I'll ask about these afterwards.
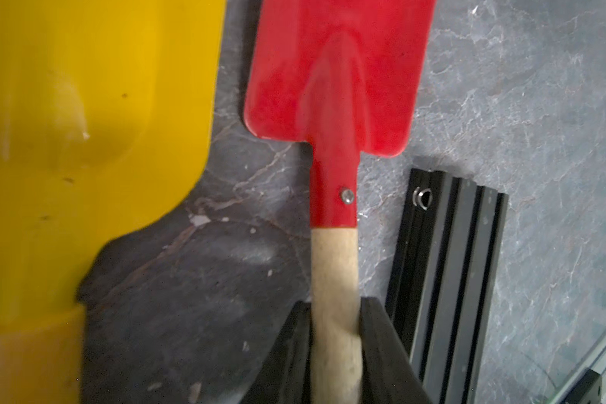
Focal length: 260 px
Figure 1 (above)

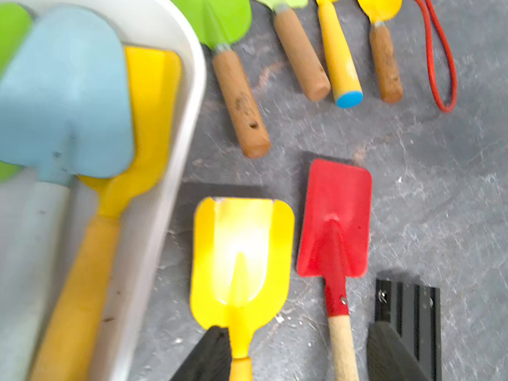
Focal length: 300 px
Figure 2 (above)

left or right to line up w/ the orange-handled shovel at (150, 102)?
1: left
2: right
1
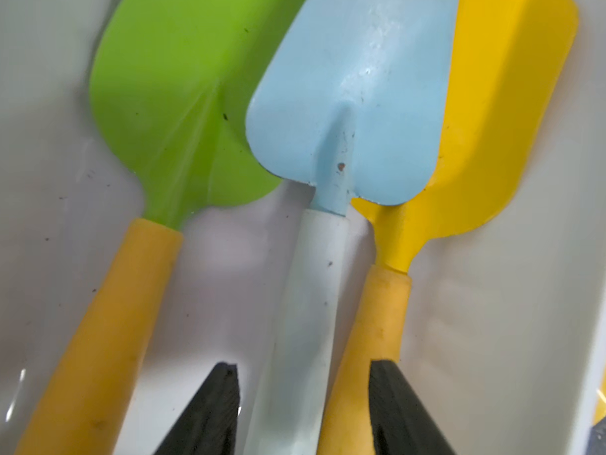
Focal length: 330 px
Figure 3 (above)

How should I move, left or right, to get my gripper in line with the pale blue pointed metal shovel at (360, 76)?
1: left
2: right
2
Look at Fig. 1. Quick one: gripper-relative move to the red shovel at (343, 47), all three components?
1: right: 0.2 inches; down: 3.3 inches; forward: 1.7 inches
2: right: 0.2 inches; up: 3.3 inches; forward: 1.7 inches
2
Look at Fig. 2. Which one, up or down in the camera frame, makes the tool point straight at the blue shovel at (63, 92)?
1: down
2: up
2
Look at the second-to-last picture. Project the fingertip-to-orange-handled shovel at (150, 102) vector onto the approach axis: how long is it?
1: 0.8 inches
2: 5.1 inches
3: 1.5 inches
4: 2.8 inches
2
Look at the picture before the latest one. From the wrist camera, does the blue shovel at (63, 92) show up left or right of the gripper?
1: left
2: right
1
